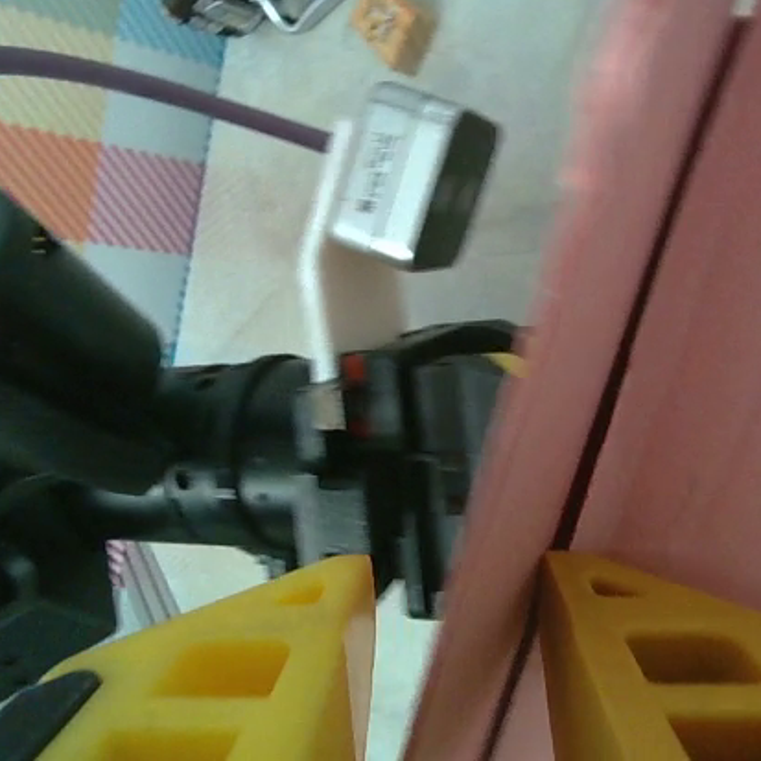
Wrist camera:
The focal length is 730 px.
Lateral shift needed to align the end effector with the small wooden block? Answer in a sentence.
The TCP must translate sideways to align with the small wooden block, by 0.030 m left.
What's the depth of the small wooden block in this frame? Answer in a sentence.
The estimated depth of the small wooden block from the camera is 0.351 m.
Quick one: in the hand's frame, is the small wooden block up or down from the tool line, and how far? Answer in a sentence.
Aligning the fingers with the small wooden block, as seen in the wrist camera, takes a vertical move of 0.049 m up.
